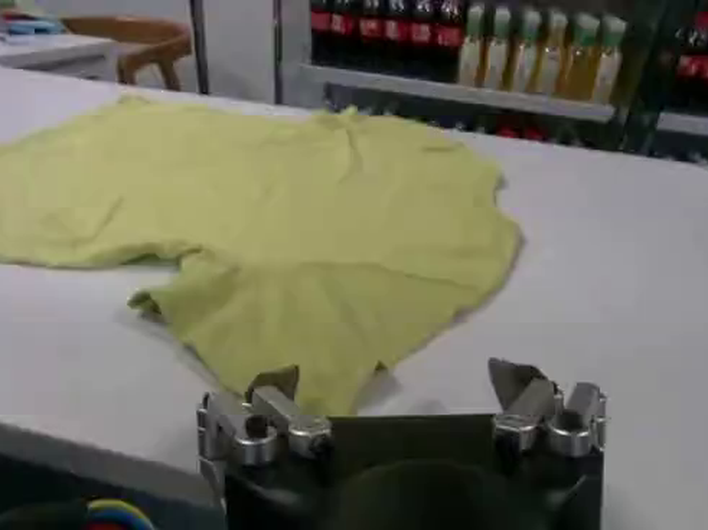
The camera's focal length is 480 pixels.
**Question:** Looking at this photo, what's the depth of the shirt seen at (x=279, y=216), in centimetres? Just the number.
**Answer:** 41.4

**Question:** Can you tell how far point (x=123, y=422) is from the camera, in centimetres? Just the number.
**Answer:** 22.6

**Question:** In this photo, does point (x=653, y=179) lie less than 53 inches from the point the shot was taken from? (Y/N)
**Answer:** Y

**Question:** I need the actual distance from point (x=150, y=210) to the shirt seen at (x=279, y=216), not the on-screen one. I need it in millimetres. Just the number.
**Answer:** 105

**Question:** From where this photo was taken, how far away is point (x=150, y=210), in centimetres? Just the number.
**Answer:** 40.7

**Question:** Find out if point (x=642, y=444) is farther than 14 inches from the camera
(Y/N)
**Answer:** N

